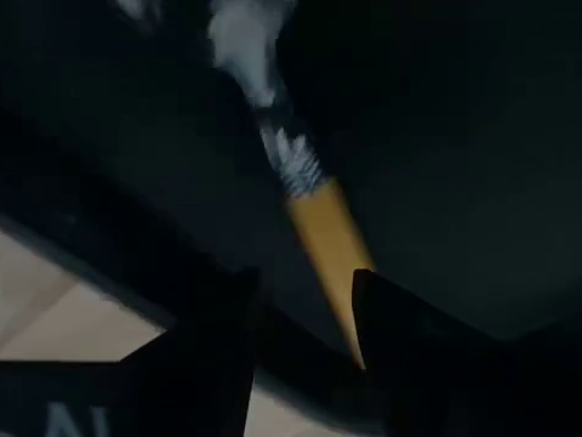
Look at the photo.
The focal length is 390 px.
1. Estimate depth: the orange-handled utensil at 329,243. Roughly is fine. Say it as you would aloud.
five inches
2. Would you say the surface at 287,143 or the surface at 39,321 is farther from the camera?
the surface at 39,321
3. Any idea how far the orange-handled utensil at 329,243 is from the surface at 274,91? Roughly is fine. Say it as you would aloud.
two inches
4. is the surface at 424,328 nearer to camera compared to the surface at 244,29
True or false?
true
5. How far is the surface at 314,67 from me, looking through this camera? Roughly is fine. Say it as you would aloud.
four inches
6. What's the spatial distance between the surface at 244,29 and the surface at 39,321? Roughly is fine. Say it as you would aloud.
five inches
